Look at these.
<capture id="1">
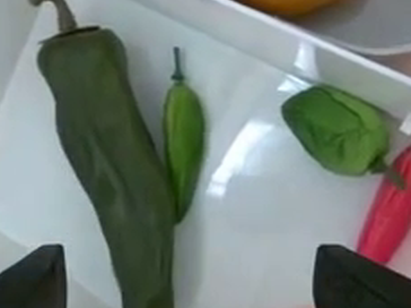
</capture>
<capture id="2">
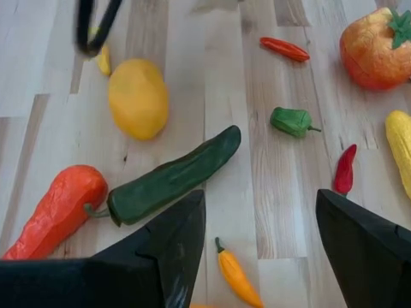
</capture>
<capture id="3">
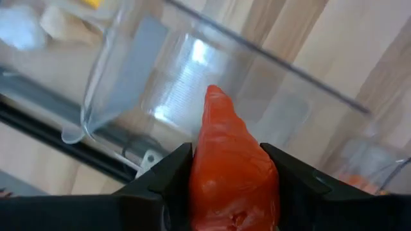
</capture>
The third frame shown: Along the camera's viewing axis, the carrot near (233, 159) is 0.079 m out.
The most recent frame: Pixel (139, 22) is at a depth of 0.273 m.
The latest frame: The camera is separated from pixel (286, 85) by 0.270 m.
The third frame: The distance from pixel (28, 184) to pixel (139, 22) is 0.345 m.
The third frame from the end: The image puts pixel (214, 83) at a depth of 0.239 m.
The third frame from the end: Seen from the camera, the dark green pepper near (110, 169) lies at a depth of 0.217 m.
